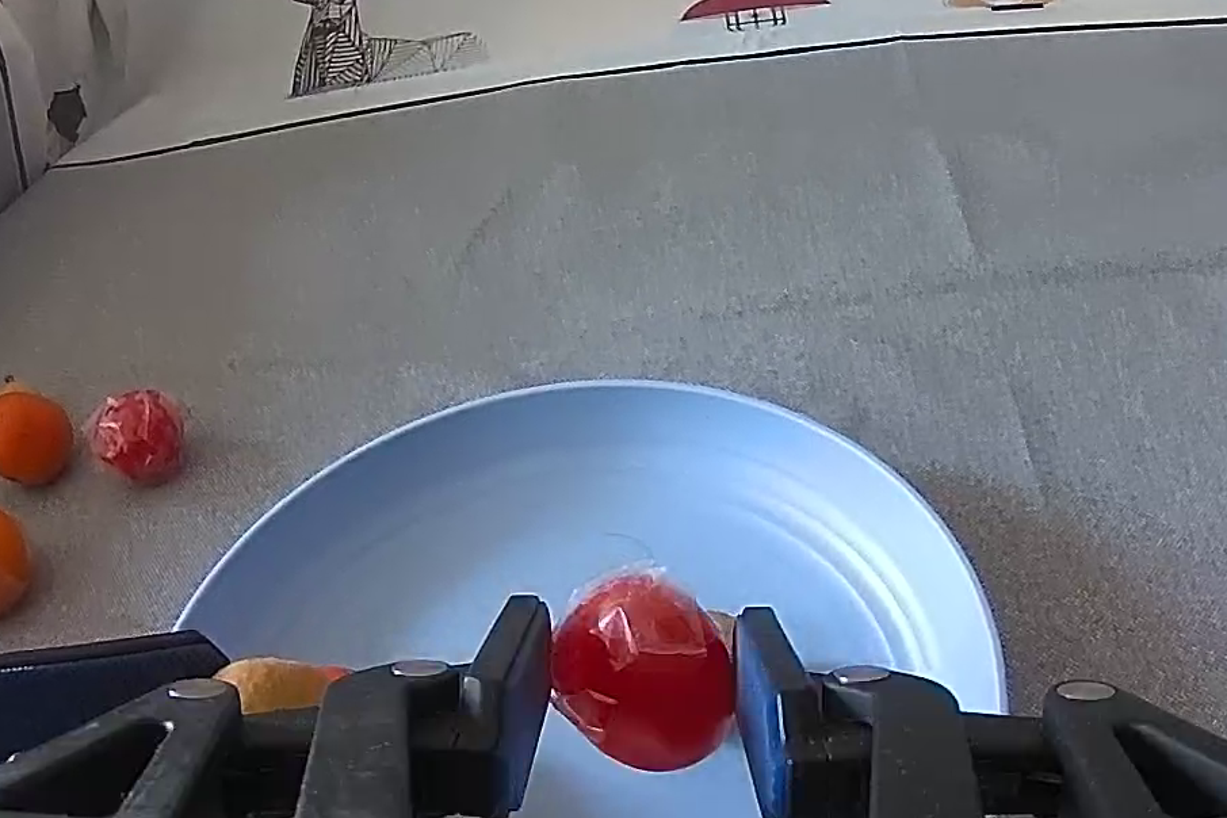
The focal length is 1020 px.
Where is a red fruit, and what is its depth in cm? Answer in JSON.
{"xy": [641, 662], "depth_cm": 13.2}
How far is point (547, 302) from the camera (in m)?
0.364
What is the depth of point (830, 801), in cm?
9.2
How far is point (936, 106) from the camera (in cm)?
41.9
